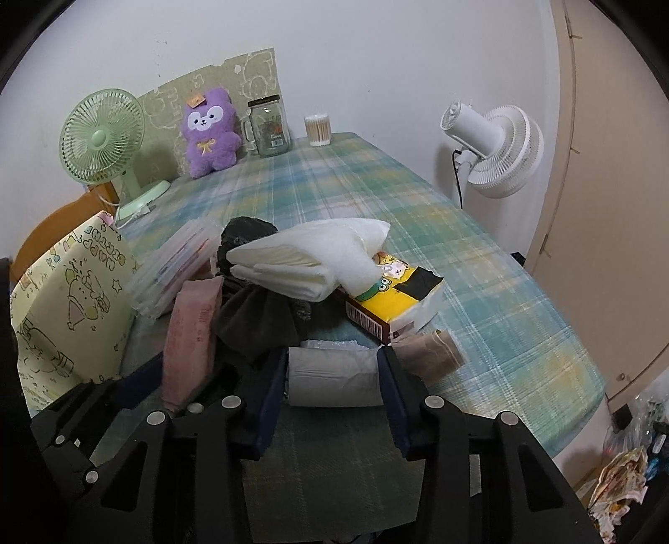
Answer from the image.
**Question:** Which is nearest the camera out of the point at (495, 324) and the point at (253, 255)? Answer in JSON.
**Answer:** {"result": "point at (253, 255)"}

**Question:** Which is nearest the camera out of the point at (465, 338) and the point at (358, 257)? Answer in JSON.
**Answer:** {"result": "point at (358, 257)"}

**Question:** Which is nearest the camera out of the point at (441, 343) and the point at (237, 361)? Answer in JSON.
**Answer:** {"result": "point at (441, 343)"}

**Question:** In this picture, how far from the camera is the point at (136, 376)? In centimetres, please. Answer in JSON.
**Answer:** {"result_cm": 11.6}

**Question:** how far away is the point at (495, 324) from the point at (358, 257)
In centimetres, please. Answer in JSON.
**Answer:** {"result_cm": 10.8}

